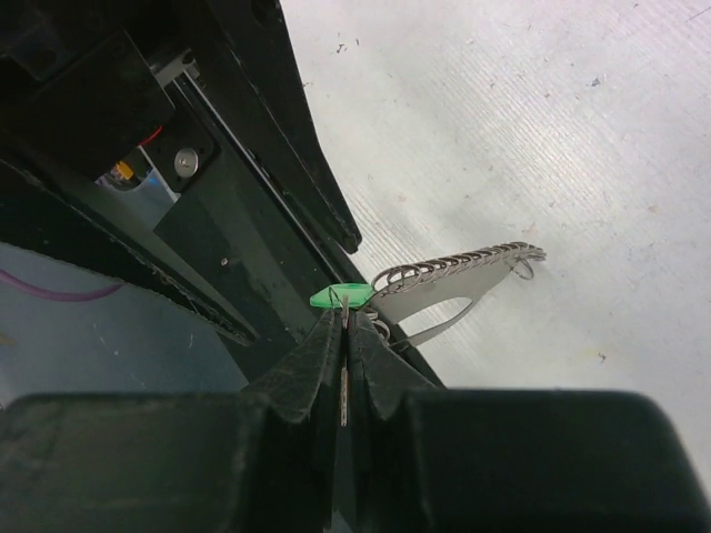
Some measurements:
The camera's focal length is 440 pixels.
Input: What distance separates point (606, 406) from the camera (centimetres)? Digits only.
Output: 3.3
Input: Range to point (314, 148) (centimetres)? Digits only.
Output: 12.7
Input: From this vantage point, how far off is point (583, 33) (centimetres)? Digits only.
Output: 29.9
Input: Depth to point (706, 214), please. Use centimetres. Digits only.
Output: 27.7
